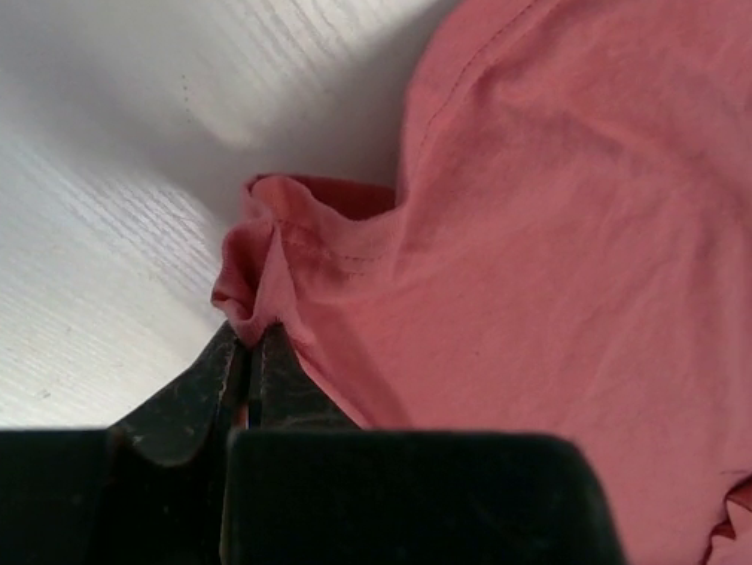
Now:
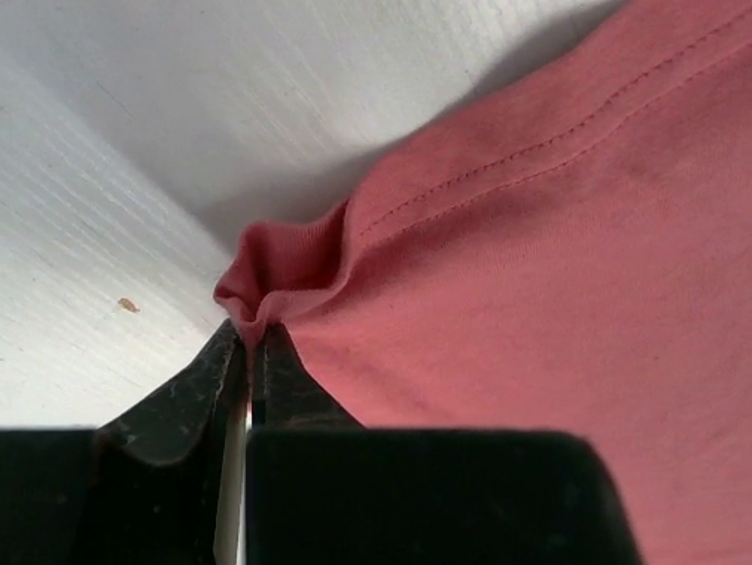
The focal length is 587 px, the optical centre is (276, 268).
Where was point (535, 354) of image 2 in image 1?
hidden
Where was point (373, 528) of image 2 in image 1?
on the gripper
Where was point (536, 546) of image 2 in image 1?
on the gripper
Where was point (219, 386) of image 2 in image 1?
on the gripper
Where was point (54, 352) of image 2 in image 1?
out of view
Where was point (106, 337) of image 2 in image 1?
out of view
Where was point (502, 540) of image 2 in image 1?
on the gripper
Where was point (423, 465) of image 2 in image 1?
on the gripper
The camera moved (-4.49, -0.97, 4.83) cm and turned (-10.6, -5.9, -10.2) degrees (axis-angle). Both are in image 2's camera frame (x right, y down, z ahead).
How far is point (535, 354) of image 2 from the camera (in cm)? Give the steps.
In image 1: hidden, so can't triangulate
Estimated depth ≈ 18.8 cm
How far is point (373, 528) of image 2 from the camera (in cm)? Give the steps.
In image 1: it moves with the camera, so can't triangulate
Estimated depth ≈ 3.5 cm
